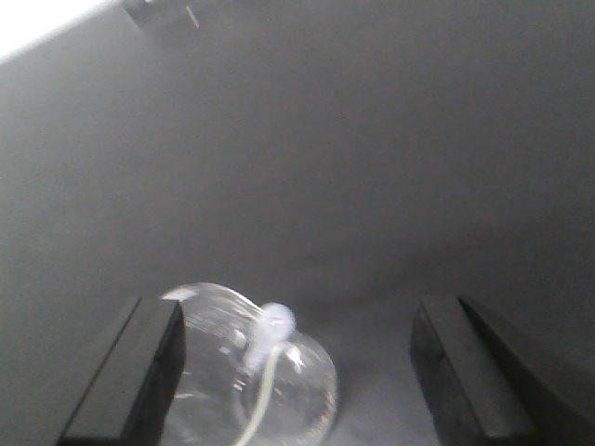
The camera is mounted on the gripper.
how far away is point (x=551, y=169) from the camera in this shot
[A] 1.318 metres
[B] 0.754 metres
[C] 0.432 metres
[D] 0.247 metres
D
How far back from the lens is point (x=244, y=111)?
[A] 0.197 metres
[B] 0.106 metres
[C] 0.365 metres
C
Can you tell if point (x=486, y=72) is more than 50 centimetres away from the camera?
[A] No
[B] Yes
A
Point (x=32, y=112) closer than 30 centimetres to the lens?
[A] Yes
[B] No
B
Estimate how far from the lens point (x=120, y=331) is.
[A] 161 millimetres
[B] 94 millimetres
B
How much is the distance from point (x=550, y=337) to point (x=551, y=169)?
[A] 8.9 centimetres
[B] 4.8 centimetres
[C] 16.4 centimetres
A
